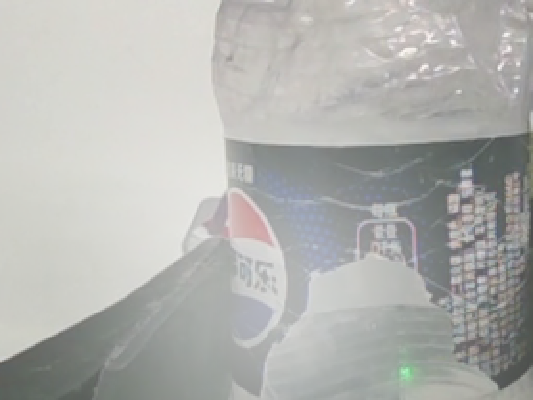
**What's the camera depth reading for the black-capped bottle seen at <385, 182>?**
117 millimetres.

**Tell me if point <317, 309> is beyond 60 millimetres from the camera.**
Yes.

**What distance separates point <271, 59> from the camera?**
124 millimetres.

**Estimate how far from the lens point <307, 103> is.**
120 millimetres.

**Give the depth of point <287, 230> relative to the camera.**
124 millimetres.

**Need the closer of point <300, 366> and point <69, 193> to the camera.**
Point <300, 366>.

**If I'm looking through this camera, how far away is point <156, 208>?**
577 millimetres.

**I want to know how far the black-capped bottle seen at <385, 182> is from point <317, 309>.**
23 millimetres.

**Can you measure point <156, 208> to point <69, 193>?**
57 millimetres.

